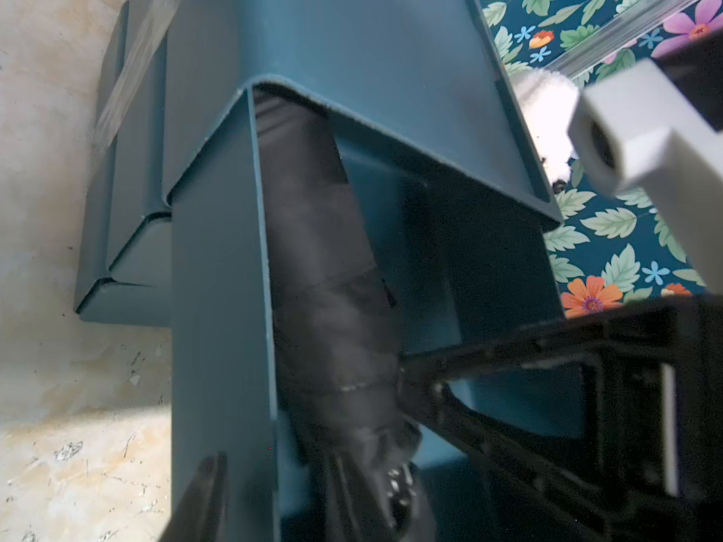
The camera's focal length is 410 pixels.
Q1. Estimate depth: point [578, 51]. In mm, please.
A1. It's roughly 775 mm from the lens.

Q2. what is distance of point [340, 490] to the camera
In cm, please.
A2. Close to 8.2 cm.

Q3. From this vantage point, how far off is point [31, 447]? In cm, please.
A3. It's about 20.5 cm away.

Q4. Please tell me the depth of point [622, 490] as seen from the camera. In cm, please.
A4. Point [622, 490] sits about 11.3 cm away.

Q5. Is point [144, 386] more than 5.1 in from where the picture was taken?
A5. Yes.

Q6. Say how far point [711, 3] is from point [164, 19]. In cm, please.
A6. Estimated: 81.0 cm.

